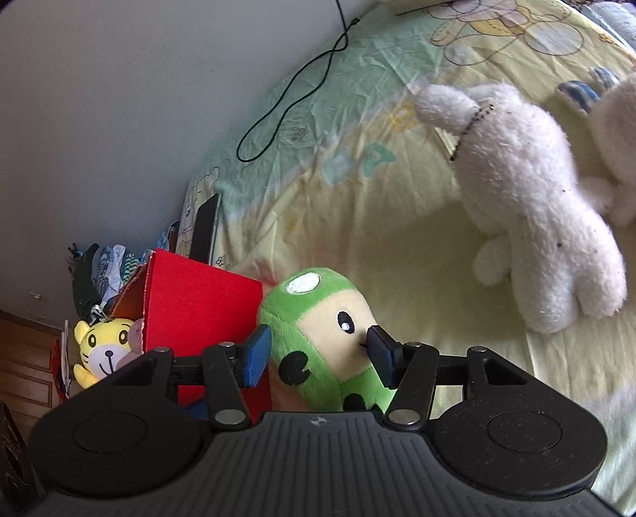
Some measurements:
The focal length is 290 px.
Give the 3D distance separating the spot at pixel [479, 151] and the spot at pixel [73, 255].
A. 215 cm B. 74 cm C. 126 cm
C.

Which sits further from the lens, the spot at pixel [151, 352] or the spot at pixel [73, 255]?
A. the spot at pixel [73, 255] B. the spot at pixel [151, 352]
A.

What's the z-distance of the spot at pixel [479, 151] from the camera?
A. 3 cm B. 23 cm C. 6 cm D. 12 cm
D.

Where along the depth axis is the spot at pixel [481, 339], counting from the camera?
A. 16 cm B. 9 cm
A.

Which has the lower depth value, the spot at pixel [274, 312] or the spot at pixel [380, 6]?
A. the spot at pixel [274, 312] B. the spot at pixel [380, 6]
A.

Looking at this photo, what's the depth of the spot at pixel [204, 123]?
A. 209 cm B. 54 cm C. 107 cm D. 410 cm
B.

